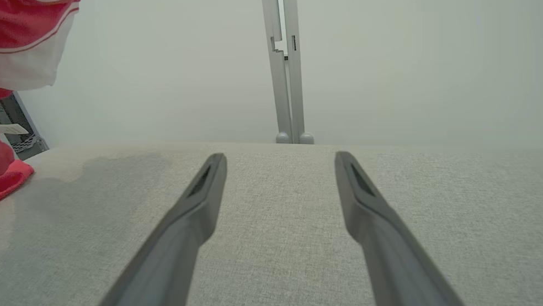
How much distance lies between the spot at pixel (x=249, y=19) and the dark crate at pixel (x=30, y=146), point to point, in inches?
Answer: 39 inches
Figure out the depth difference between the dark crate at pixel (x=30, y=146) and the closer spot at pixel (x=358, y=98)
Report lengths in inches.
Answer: 13 inches
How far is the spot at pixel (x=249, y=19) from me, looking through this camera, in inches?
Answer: 25 inches
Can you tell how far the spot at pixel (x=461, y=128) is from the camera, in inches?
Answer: 26 inches
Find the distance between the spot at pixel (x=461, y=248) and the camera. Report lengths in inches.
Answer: 9 inches
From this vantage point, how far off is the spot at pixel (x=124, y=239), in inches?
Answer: 11 inches
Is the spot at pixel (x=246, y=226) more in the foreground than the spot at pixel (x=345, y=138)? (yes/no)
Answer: yes
